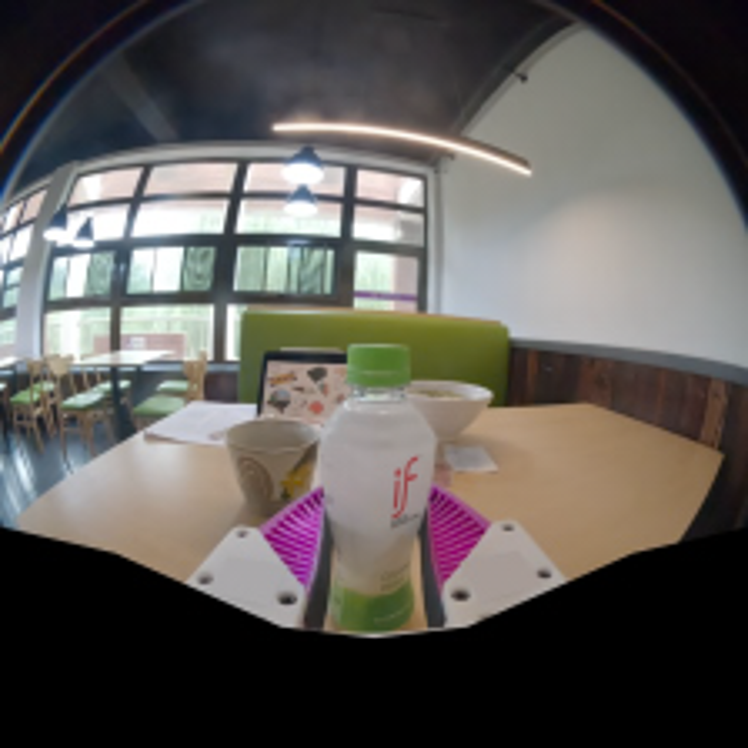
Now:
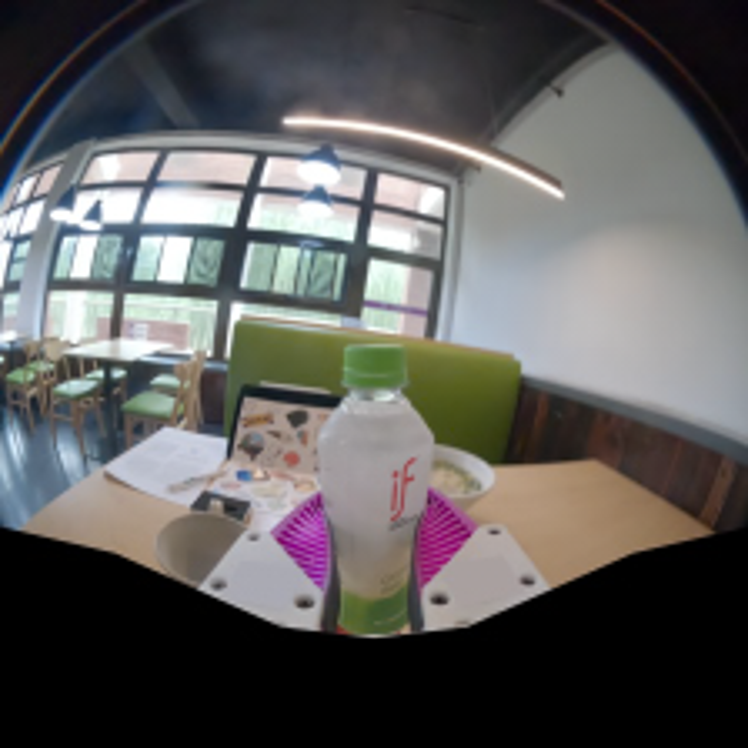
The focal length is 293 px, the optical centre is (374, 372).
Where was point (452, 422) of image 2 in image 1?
hidden
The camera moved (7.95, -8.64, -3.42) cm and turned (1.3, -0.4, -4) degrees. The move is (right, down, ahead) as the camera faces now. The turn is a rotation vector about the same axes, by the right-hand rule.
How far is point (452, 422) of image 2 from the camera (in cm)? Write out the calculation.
In image 1: hidden, so can't triangulate
Depth ≈ 134.5 cm
